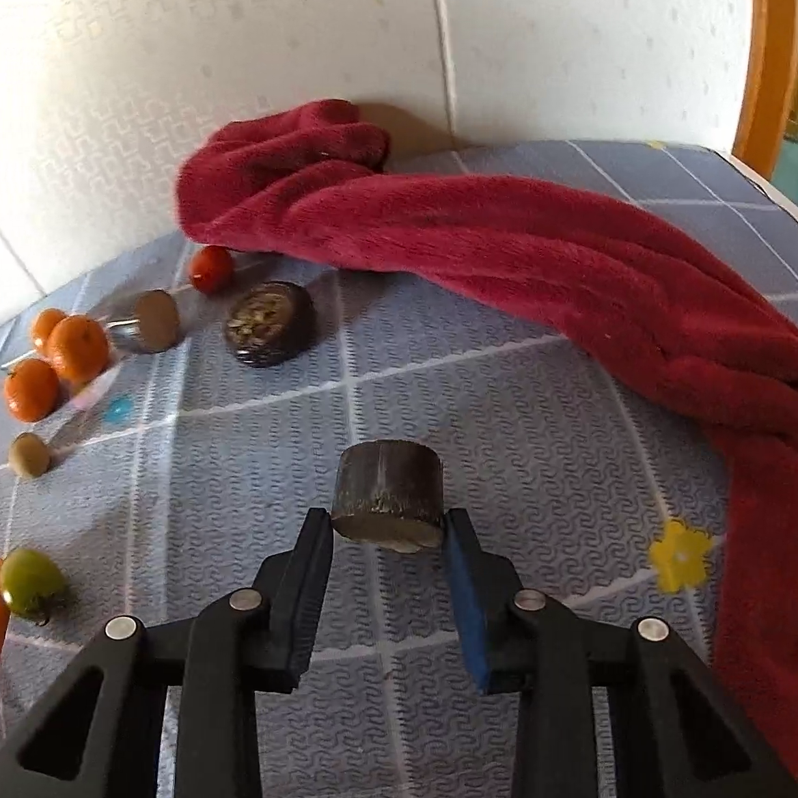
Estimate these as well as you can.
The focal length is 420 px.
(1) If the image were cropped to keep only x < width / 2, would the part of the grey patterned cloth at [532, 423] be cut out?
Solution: yes
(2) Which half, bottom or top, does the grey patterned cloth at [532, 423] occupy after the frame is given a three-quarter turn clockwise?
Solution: top
